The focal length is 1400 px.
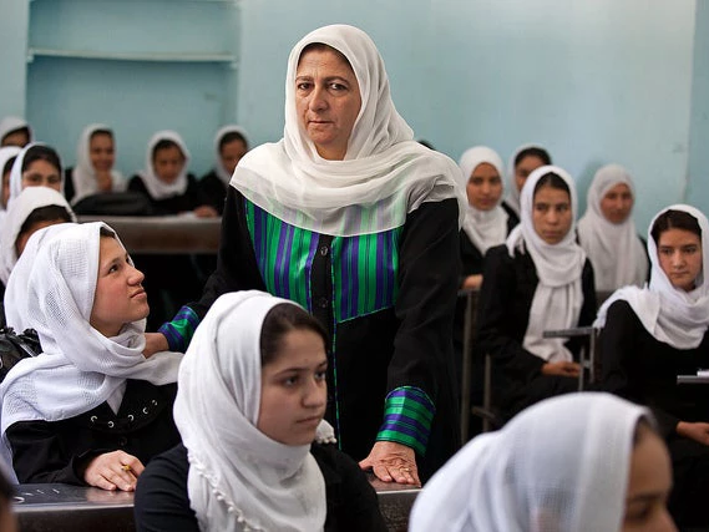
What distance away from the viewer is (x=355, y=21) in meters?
8.45

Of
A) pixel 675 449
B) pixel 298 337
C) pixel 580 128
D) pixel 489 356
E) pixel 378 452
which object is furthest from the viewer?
pixel 580 128

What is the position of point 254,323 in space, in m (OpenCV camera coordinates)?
(-0.15, 0.08, 2.05)

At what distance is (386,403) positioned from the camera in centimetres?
263

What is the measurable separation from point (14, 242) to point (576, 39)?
13.8ft

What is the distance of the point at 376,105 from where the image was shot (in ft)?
9.57

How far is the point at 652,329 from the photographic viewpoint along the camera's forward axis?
4.72 m

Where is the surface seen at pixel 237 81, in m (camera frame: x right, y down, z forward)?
(-0.74, -1.16, 8.81)

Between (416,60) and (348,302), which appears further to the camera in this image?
(416,60)

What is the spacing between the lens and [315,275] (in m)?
2.83

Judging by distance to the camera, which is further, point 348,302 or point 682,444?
point 682,444

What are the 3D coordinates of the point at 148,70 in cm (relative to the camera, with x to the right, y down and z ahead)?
(-139, -132, 947)

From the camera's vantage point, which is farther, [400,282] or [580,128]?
[580,128]

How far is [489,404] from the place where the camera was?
555cm

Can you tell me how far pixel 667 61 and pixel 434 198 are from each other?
452 centimetres

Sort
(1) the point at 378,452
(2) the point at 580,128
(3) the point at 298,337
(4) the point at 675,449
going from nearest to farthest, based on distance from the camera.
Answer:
(3) the point at 298,337
(1) the point at 378,452
(4) the point at 675,449
(2) the point at 580,128

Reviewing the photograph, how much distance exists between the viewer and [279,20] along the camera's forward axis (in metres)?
8.53

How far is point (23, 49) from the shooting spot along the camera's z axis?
28.4 ft

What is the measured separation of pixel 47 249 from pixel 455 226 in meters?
0.85

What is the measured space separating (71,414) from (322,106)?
78 centimetres

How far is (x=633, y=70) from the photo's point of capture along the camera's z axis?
7337 mm

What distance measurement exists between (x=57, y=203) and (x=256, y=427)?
112 inches

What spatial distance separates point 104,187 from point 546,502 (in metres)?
7.71
